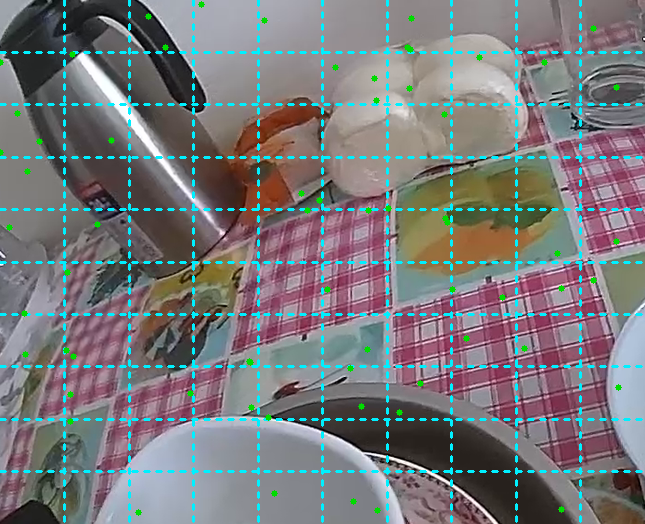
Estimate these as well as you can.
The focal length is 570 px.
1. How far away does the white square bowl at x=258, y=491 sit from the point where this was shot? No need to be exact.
Somewhere near 17 cm.
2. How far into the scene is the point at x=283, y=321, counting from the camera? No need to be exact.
Its depth is about 39 cm.
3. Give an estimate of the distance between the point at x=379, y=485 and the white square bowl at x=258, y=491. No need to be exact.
roughly 6 cm
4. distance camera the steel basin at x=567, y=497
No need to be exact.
The steel basin at x=567, y=497 sits about 16 cm away.
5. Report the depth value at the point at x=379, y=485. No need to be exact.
Looks like 13 cm.
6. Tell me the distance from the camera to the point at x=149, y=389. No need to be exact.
The camera is 42 cm from the point at x=149, y=389.
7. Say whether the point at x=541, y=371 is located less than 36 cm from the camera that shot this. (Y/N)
Y
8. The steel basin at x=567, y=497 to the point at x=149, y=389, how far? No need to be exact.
It's about 34 cm.
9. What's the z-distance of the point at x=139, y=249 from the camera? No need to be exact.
Its depth is about 50 cm.
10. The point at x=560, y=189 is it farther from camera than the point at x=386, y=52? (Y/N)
N
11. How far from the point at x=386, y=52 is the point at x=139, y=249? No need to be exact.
Around 27 cm.
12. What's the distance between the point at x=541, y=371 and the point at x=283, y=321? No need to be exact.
Around 18 cm, point to point.
